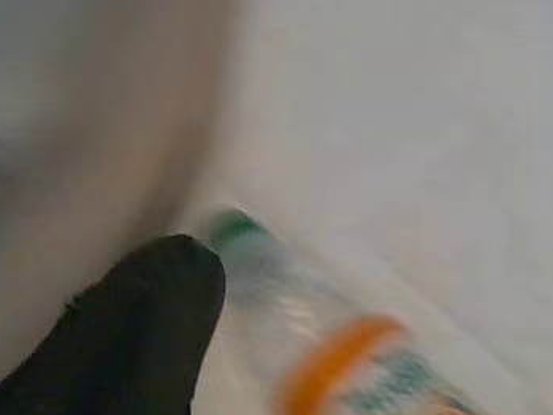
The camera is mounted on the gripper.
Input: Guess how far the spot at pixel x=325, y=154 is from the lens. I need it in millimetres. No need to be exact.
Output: 314 millimeters
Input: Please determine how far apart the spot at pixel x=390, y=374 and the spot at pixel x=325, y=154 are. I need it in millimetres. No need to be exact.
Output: 135 millimeters
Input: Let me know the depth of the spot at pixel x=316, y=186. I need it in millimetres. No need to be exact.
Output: 303 millimeters
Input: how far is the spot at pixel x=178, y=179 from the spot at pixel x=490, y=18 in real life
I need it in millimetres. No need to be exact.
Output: 187 millimeters
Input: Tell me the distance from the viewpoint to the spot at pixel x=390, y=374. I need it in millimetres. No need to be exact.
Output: 205 millimeters
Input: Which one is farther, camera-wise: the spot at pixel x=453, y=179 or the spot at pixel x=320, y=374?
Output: the spot at pixel x=453, y=179
